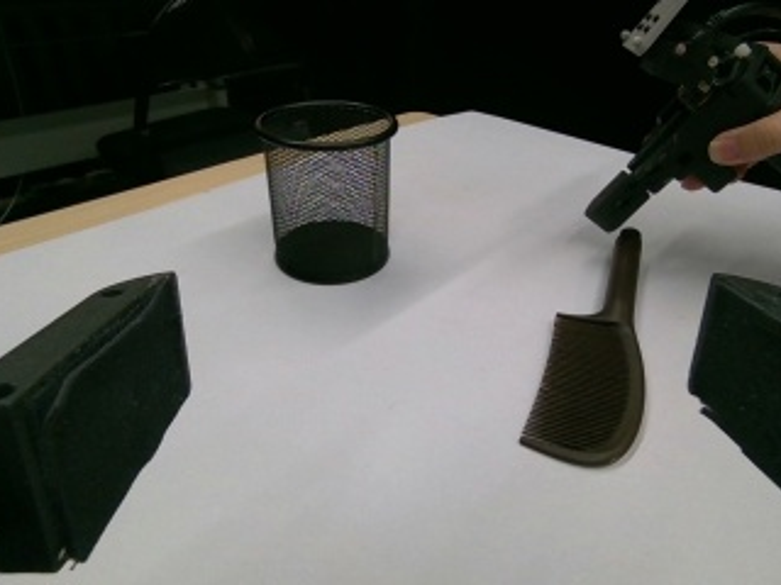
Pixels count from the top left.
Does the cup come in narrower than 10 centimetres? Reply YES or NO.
YES

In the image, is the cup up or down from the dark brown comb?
up

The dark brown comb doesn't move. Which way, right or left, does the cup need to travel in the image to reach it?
right

